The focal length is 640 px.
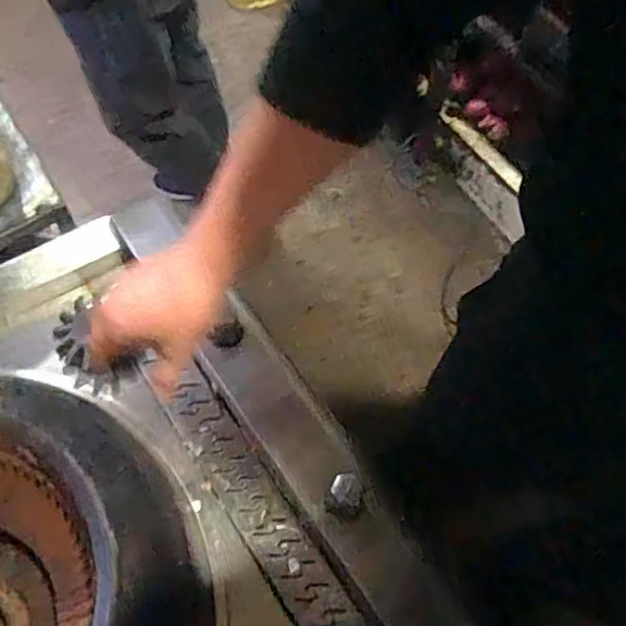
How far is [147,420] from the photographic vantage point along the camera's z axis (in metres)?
0.676

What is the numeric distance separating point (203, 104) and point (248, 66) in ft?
2.588

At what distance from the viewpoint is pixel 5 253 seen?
28.23 inches

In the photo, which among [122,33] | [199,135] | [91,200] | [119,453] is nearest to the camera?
[119,453]

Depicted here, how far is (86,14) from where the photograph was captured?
1.062 meters

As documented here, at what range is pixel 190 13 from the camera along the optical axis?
3.860 ft

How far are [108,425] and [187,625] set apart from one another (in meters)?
0.217

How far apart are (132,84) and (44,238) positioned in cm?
57.7

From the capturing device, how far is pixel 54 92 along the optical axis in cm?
191.6

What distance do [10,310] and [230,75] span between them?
1497 millimetres

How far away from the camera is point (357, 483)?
0.562m

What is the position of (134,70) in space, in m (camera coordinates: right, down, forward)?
(-0.333, -0.443, 1.184)

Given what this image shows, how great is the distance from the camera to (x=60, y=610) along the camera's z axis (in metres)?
0.589

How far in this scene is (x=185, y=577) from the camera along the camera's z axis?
597mm

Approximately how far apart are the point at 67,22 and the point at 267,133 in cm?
77.0

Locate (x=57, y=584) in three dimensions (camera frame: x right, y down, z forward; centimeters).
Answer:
(-25.2, 26.6, 59.8)

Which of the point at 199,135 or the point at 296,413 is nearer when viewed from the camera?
the point at 296,413

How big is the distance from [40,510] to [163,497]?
0.402 feet

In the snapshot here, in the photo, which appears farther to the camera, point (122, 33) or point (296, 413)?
point (122, 33)

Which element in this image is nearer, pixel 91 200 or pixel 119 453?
pixel 119 453

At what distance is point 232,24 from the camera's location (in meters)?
2.031

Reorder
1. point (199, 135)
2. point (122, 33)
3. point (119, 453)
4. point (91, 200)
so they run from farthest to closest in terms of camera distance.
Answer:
1. point (91, 200)
2. point (199, 135)
3. point (122, 33)
4. point (119, 453)

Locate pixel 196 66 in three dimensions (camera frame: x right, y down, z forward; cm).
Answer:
(-23.1, -47.3, 125.1)
